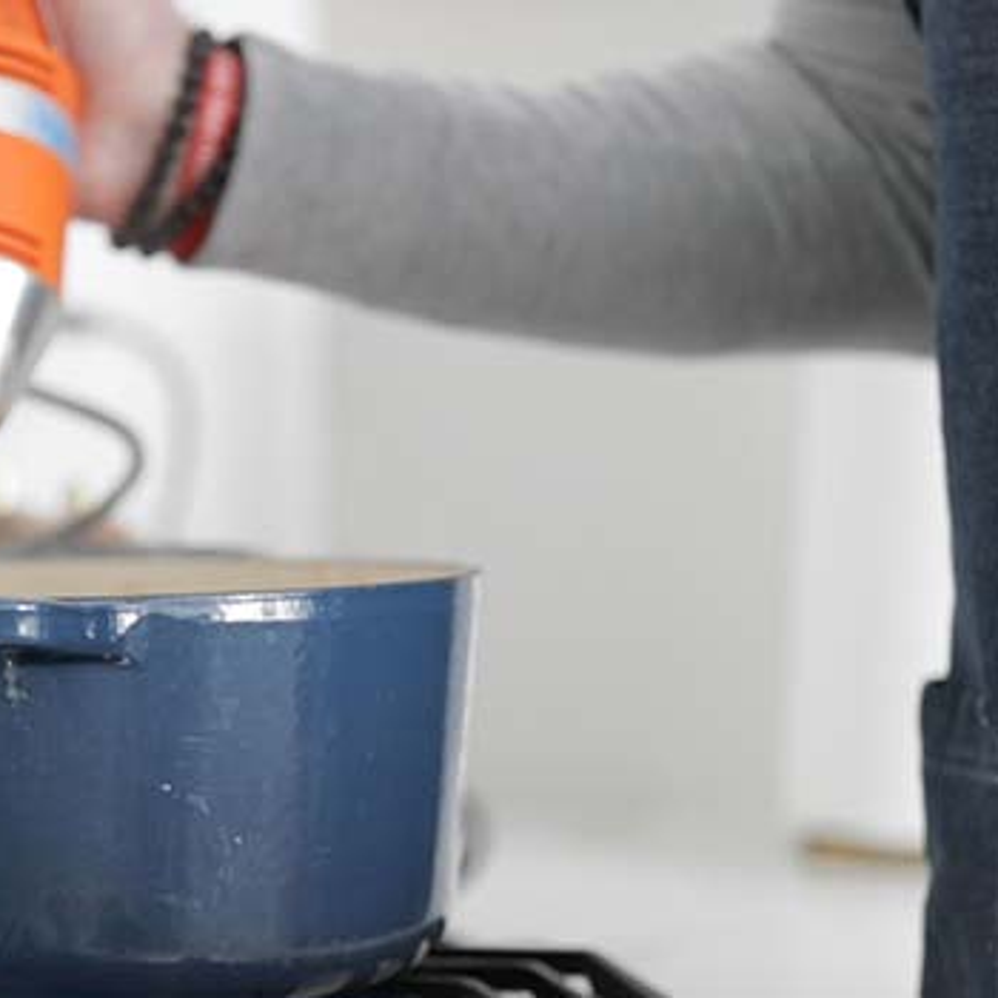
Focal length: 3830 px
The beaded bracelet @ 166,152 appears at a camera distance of 1169 mm.
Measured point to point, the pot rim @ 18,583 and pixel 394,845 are 183 mm apart.
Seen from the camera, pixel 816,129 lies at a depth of 1217 mm.
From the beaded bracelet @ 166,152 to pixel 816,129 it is 214 mm.
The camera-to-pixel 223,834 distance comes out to 925 mm.
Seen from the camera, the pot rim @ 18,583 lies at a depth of 1100 mm.
